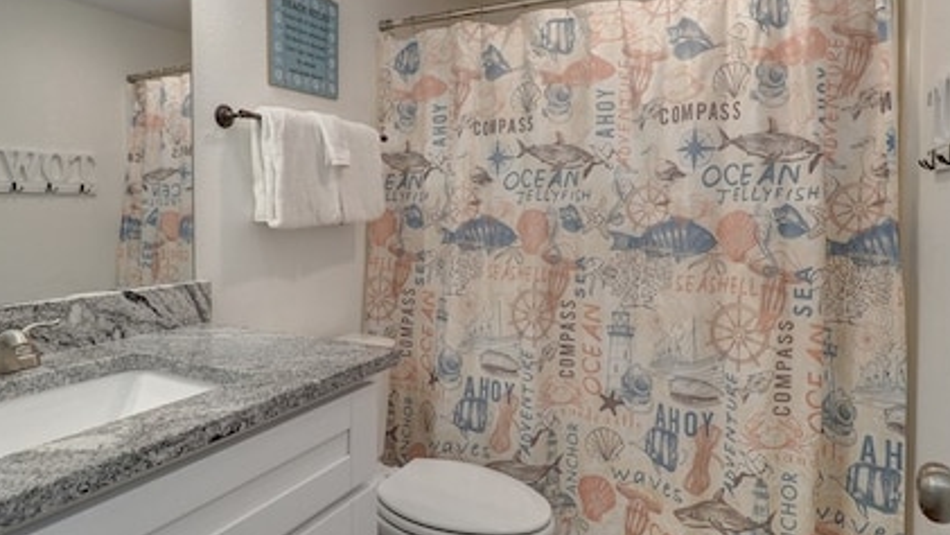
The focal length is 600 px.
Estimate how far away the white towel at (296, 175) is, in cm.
167.4
